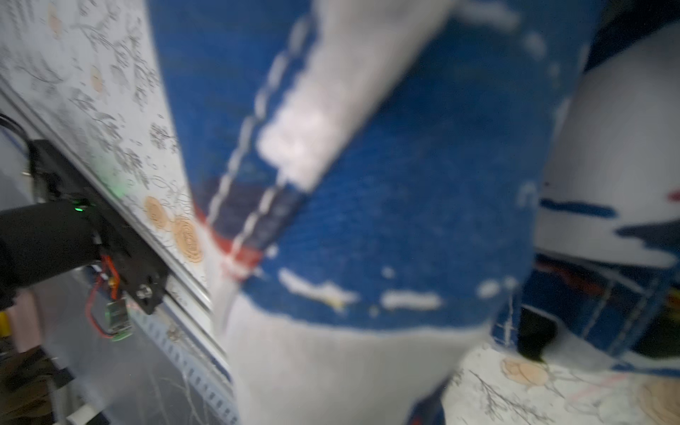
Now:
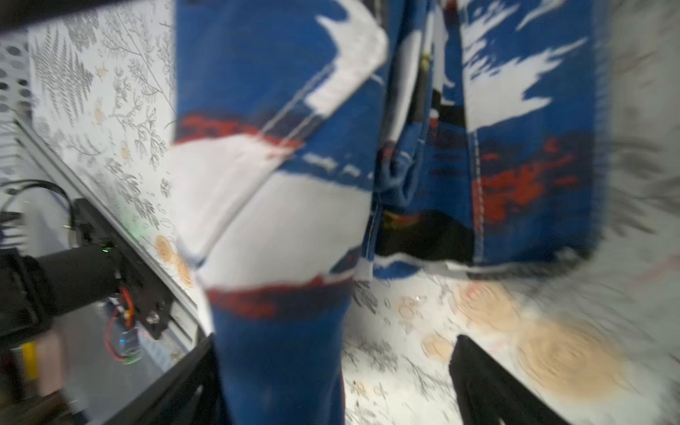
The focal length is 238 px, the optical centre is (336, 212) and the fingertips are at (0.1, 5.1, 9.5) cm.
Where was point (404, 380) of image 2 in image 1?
[467, 396]
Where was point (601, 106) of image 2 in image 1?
out of view
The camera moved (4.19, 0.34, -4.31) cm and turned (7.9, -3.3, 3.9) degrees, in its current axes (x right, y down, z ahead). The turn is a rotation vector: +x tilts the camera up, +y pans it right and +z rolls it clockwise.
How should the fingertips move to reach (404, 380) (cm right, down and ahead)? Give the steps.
In image 1: (467, 396)
Lens distortion: small
Corrected for the turn = (467, 396) rotated by (-7.9, 3.3, -3.9) degrees = (520, 452)
Shift in x = 520 - 404 = 116 px
Pixels from centre = 520 - 336 = 184 px
Depth = (focal length * move right - pixels from centre * move ahead) / shift = (238 * 4.19 - 184 * (-4.31)) / 116 = (997.22 - (-793.04)) / 116 = 1790.26 / 116 = 15.4 cm
Right of the camera ~ 4.4 cm
Down from the camera ~ 10.1 cm
From the fingertips = (right, down, depth) - fingertips = (4.4, 10.1, 15.4) - (0.1, 5.1, 9.5) = (4.3, 5.0, 5.9) cm
Would the fingertips close on that exact spot? no
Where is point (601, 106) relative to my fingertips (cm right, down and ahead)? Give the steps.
In image 1: out of view, so can't triangulate
Estimated depth ~ 9.4 cm
Right of the camera ~ 10.5 cm
Down from the camera ~ -3.9 cm
From the fingertips = (right, down, depth) - fingertips = (10.5, -3.9, 9.4) - (0.1, 5.1, 9.5) = (10.4, -9.0, -0.1) cm
Would the fingertips close on that exact spot? no
